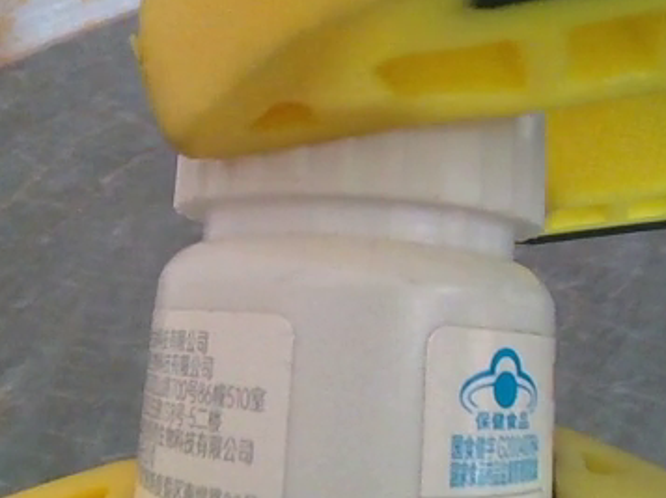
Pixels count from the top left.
Operator: Looking from the camera, how much further away is pixel (x=584, y=325) than the white bottle at (x=336, y=413)?
Robot: The distance from the camera to pixel (x=584, y=325) minus the distance to the white bottle at (x=336, y=413) comes out to 31.1 centimetres.
Operator: What's the distance from my viewpoint to the ribbed white cap at (x=355, y=176)?
Robot: The ribbed white cap at (x=355, y=176) appears at a camera distance of 6.7 centimetres.
Operator: How far off is the white bottle at (x=336, y=413) from pixel (x=541, y=487)?
Robot: Measured point to point, pixel (x=541, y=487) and the white bottle at (x=336, y=413) are 2.3 centimetres apart.
Operator: Distance between the ribbed white cap at (x=355, y=176) and pixel (x=129, y=140) please
Robot: A straight line from the ribbed white cap at (x=355, y=176) to pixel (x=129, y=140) would be 41.4 centimetres long.
Operator: How far away does pixel (x=187, y=314) sit from the point where this was shot?
Robot: The camera is separated from pixel (x=187, y=314) by 7.1 centimetres.
Operator: Pixel (x=129, y=140) vs pixel (x=247, y=345), which is nearer the lens?
Robot: Comparing pixel (x=129, y=140) with pixel (x=247, y=345), the nearer to the camera is pixel (x=247, y=345).
Operator: How far is it from pixel (x=247, y=345) over to pixel (x=584, y=325)?
Robot: The vector from pixel (x=247, y=345) to pixel (x=584, y=325) has a length of 33.7 centimetres.
Operator: What's the distance from my viewpoint to pixel (x=541, y=487)?
Robot: Along the camera's viewing axis, pixel (x=541, y=487) is 7.1 centimetres out.
